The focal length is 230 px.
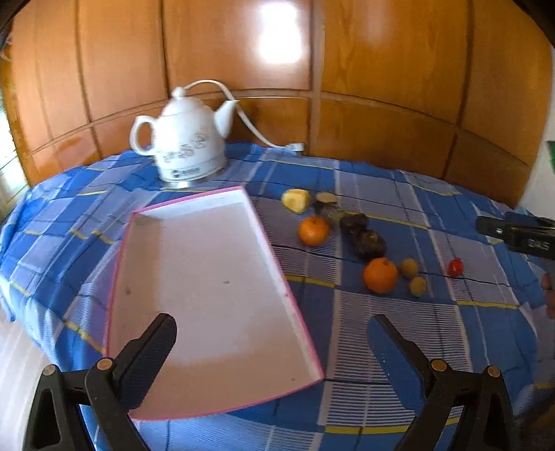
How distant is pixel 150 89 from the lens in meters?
0.502

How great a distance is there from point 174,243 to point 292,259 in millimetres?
167

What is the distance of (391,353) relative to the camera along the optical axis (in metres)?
0.075

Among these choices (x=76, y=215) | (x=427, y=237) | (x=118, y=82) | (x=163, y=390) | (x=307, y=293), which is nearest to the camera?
(x=163, y=390)

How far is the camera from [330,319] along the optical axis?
0.711 ft

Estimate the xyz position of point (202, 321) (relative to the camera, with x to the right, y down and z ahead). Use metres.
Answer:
(-0.076, 0.097, 0.209)

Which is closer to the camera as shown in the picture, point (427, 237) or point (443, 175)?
point (427, 237)

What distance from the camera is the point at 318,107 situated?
49.2 cm

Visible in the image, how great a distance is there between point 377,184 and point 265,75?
14.10 inches

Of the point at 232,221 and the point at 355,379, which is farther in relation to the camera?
the point at 232,221

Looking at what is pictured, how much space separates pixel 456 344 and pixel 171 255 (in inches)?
14.97

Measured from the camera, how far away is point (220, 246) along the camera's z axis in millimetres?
294

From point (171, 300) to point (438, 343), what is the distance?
31.0 centimetres

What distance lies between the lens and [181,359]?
0.575 feet

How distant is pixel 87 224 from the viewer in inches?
13.19

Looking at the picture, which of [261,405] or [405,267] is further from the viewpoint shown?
[405,267]

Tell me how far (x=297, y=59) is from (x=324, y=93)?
0.105m

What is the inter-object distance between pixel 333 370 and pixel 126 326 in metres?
0.223

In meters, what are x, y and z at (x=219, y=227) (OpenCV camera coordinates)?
(-0.084, 0.003, 0.324)

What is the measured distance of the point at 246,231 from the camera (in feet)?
1.039

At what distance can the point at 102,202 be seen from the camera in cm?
38.5

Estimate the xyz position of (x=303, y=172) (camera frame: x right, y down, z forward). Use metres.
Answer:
(0.054, -0.111, 0.468)

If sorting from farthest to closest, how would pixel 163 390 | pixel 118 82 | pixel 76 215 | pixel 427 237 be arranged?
pixel 118 82 → pixel 76 215 → pixel 427 237 → pixel 163 390
